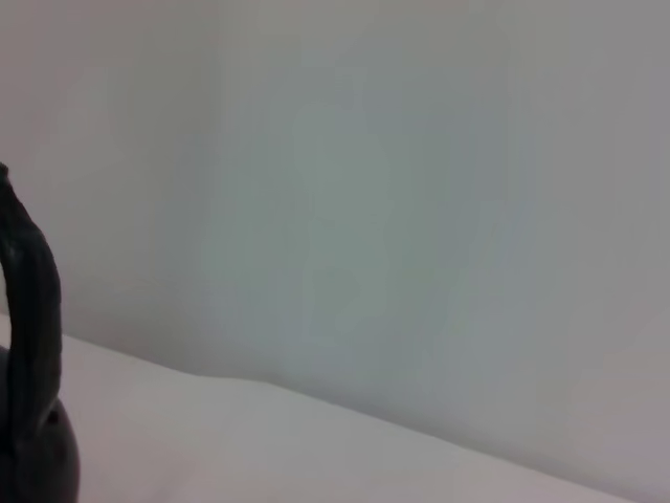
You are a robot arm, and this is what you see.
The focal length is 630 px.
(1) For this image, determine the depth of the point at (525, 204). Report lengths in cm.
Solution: Depth: 39.2 centimetres.
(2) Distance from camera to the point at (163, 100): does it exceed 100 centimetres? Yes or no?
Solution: No.
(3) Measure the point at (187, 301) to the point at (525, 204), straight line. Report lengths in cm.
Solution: I'd say 24.2 centimetres.
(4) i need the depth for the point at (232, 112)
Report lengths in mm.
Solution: 424 millimetres or so.
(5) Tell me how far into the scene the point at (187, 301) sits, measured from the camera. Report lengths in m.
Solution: Its depth is about 0.458 metres.
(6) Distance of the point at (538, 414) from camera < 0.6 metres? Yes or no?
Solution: Yes.
